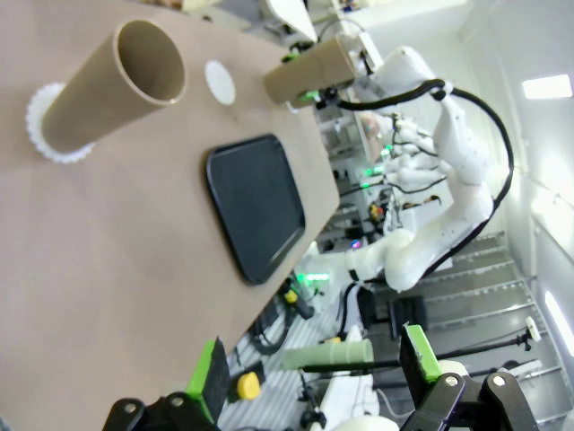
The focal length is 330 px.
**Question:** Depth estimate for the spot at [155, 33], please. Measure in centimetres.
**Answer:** Around 24.5 centimetres

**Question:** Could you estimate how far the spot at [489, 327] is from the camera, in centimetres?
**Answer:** Around 323.4 centimetres

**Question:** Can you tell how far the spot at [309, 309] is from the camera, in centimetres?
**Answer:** Around 101.6 centimetres

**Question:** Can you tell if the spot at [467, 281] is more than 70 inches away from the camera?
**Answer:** Yes

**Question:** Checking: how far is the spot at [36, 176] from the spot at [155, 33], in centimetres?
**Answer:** Around 18.5 centimetres

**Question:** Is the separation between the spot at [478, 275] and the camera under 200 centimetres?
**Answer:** No

